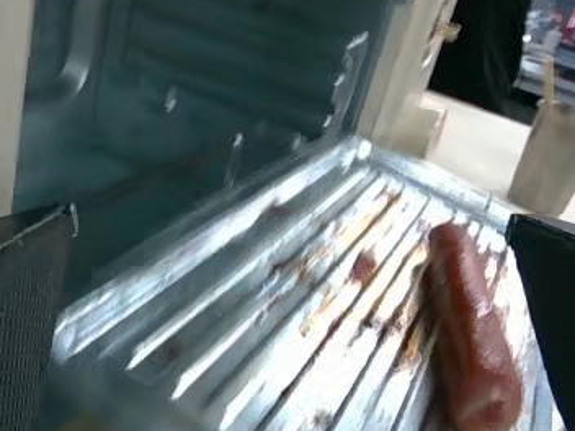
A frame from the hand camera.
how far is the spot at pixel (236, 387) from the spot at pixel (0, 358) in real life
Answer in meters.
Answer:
0.121 m
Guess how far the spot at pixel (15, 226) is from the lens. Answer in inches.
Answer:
That's 3.5 in.
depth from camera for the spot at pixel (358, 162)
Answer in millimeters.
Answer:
Roughly 386 mm.
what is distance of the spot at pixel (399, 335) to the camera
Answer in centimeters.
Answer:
That's 24.3 cm.
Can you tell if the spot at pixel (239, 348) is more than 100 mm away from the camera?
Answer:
yes
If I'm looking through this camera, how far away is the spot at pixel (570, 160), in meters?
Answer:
It's 0.557 m away.
